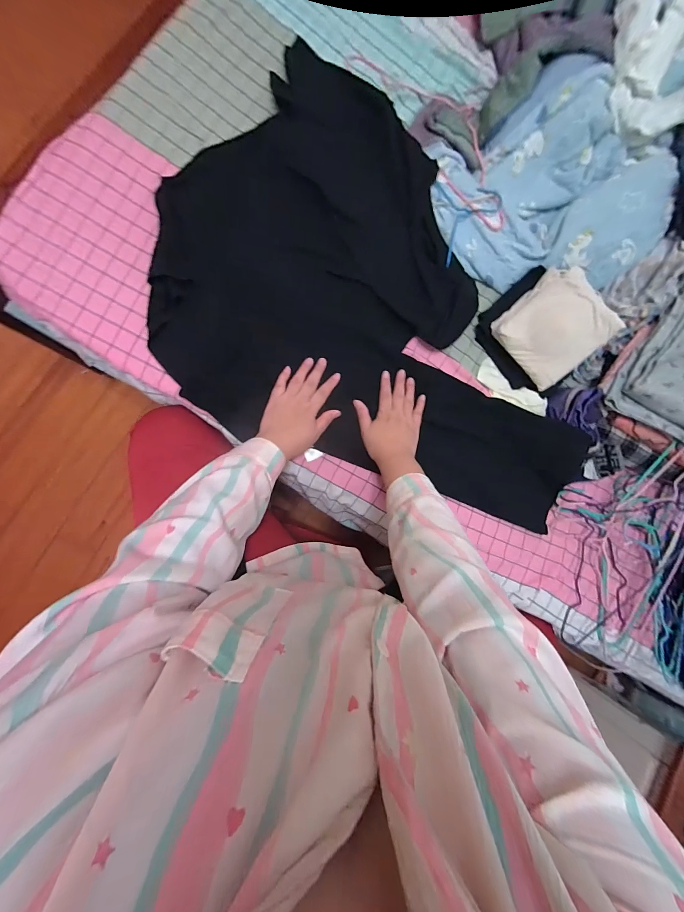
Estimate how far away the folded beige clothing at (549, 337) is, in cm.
59.4
